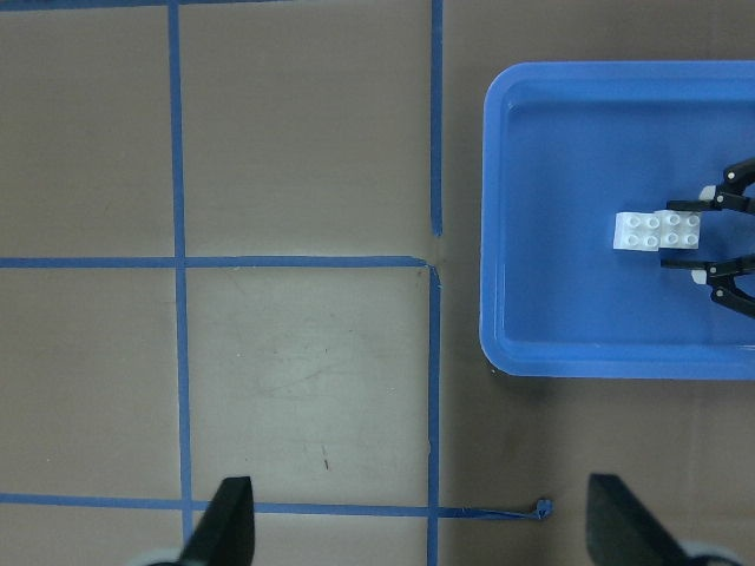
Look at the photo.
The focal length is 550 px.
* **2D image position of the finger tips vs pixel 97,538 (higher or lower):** higher
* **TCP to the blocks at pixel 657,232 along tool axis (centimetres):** 32.3
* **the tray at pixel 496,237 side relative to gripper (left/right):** right
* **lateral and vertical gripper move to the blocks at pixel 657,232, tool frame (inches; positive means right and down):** [8.8, -2.6]
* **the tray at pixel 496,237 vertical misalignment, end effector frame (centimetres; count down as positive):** -6.3
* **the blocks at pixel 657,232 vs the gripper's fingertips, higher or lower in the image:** higher
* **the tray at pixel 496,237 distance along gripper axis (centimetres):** 32.0
